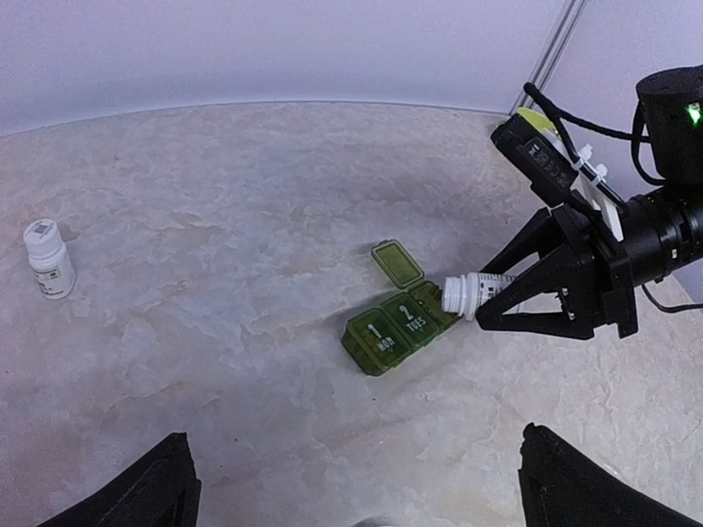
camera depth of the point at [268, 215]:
32.6 centimeters.
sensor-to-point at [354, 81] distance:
54.8 centimeters.
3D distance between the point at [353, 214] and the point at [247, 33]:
28.3 centimeters.
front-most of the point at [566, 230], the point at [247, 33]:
The point at [566, 230].
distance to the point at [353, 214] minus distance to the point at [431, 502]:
15.8 centimeters.
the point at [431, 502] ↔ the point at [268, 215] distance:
25.3 centimeters.
